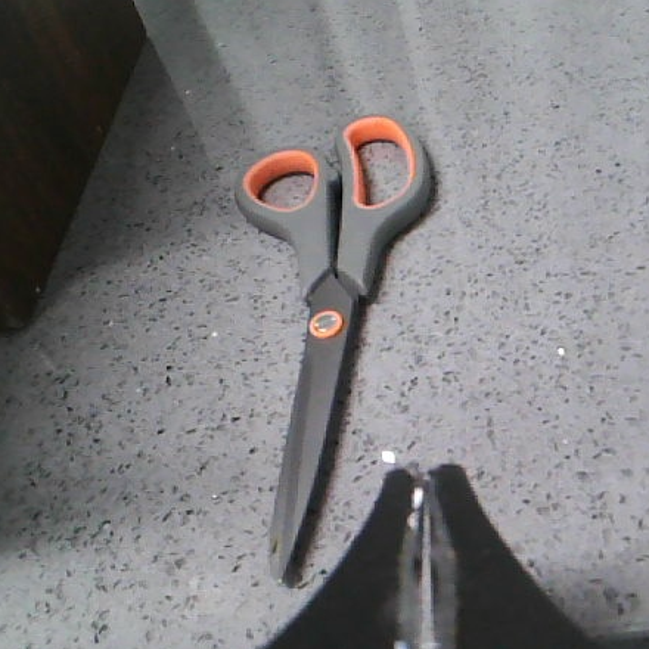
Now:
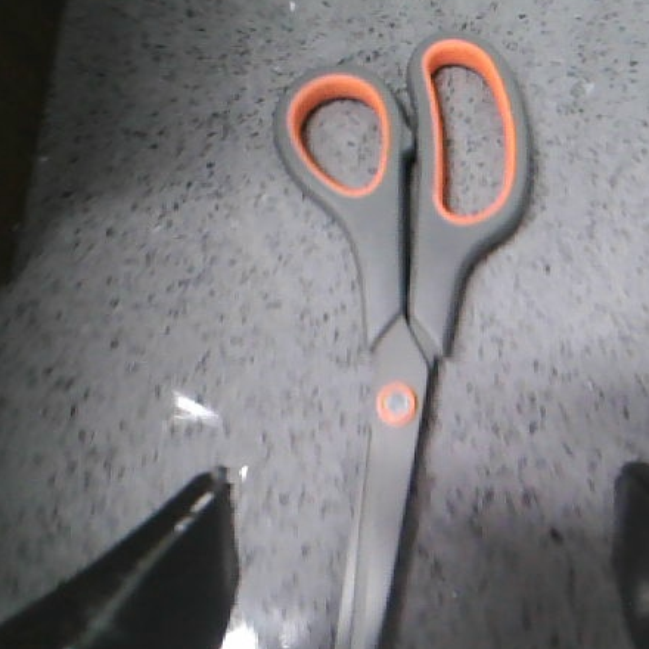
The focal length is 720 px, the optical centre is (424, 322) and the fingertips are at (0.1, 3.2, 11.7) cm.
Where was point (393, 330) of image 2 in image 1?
[324, 283]
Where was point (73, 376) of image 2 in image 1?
[68, 373]
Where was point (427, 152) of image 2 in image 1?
[348, 178]
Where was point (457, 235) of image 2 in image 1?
[372, 215]
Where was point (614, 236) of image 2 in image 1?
[504, 205]
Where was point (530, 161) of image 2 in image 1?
[432, 176]
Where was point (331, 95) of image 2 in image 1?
[278, 169]
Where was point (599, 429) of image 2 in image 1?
[505, 321]
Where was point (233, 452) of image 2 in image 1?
[194, 396]
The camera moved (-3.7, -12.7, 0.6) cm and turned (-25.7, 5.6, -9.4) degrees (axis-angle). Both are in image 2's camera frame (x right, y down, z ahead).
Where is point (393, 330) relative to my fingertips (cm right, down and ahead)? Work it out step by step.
In image 1: (324, 283)
Lens distortion: small
Without the rotation = (324, 283) rotated by (25.7, -5.6, 9.4) degrees = (269, -104)
Parallax in y = -104 - 330 = -434 px
Pixels from centre = -104 - 322 = -426 px
Depth = (focal length * move down - pixels from centre * move ahead) / parallax = (720 * (-12.7) - (-426) * 0.6) / (-434) = (-9144 - (-255.6)) / (-434) = -8888.4 / (-434) = 20.5 cm
Right of the camera = (x - centre x) * depth / focal length = (393 - 424) * 20.5 / 720 = -0.9 cm
Down from the camera = (y - centre y) * depth / focal length = (330 - 322) * 20.5 / 720 = 0.2 cm
From the fingertips = (right, down, depth) - fingertips = (-0.9, 0.2, 20.5) - (0.1, 3.2, 11.7) = (-1.0, -3.0, 8.8) cm
Would the fingertips close on that exact spot? no
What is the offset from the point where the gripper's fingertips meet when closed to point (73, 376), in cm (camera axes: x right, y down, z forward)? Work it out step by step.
In image 1: (68, 373)
Lens distortion: small
Without the rotation = (68, 373) rotated by (25.7, -5.6, 9.4) degrees = (-40, -48)
Parallax in y = -48 - 376 = -424 px
Pixels from centre = -48 - 322 = -370 px
Depth = (focal length * move down - pixels from centre * move ahead) / parallax = (720 * (-12.7) - (-370) * 0.6) / (-424) = (-9144 - (-222)) / (-424) = -8922 / (-424) = 21.0 cm
Right of the camera = (x - centre x) * depth / focal length = (73 - 424) * 21.0 / 720 = -10.2 cm
Down from the camera = (y - centre y) * depth / focal length = (376 - 322) * 21.0 / 720 = 1.6 cm
From the fingertips = (right, down, depth) - fingertips = (-10.2, 1.6, 21.0) - (0.1, 3.2, 11.7) = (-10.3, -1.6, 9.3) cm
Would the fingertips close on that exact spot? no
